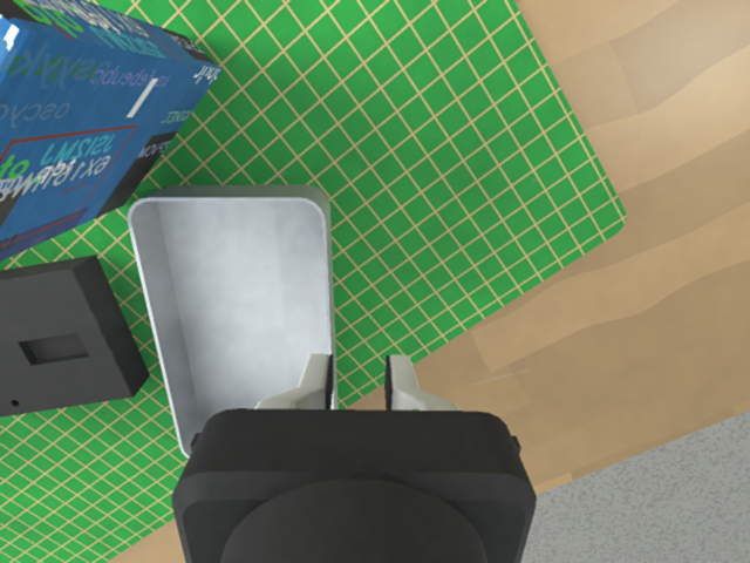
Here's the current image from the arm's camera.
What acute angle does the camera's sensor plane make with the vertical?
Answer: 67 deg
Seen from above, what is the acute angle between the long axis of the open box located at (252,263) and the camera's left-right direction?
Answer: 90 deg
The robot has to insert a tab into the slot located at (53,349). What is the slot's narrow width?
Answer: 1.4 cm
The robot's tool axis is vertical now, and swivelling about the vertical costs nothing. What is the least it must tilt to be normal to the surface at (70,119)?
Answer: 90 deg
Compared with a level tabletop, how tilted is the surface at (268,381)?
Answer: 0 deg
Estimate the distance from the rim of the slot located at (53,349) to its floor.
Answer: 0.5 cm
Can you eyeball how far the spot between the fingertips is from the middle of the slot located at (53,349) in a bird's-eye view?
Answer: 15.3 cm
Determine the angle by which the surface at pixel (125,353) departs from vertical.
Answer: 0 deg
